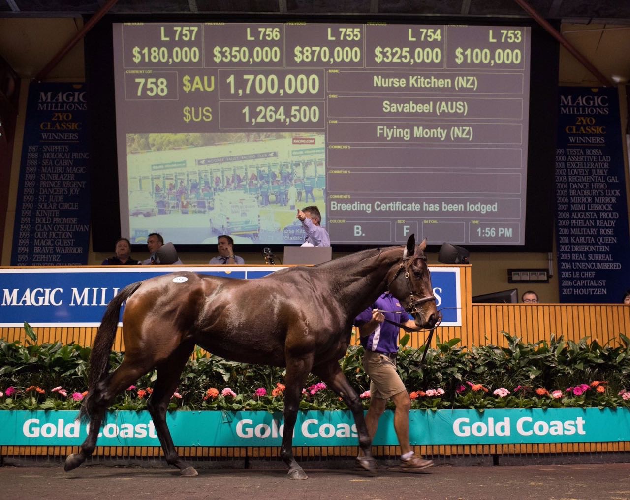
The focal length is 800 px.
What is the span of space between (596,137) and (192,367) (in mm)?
10123

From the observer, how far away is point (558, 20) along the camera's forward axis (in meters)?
13.3

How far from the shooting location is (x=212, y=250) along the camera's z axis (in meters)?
13.4

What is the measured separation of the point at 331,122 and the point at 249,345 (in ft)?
24.4

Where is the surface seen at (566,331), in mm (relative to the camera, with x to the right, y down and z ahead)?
(2634, 859, 8352)

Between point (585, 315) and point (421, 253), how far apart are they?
9.93ft

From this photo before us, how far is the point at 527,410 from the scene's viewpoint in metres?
7.25

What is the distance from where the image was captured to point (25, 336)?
27.4 ft

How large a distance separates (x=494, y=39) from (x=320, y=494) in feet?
32.0

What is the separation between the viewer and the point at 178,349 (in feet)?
21.2

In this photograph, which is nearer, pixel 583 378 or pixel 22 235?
pixel 583 378

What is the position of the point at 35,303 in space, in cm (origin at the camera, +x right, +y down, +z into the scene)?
(-297, 57, 847)

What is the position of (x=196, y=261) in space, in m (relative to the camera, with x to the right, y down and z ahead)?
(-2.07, 0.19, 13.84)

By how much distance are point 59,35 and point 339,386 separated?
10.8 metres

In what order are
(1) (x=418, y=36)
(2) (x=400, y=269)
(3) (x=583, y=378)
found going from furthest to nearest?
(1) (x=418, y=36) → (3) (x=583, y=378) → (2) (x=400, y=269)

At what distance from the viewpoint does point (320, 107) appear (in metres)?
13.1

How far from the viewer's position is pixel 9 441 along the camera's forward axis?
280 inches

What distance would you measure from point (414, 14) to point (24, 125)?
739cm

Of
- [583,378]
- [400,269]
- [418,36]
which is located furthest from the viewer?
[418,36]

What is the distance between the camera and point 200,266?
8.50 meters

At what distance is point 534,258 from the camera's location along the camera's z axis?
1431cm

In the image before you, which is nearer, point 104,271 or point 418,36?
point 104,271

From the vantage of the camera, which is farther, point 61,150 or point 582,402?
point 61,150
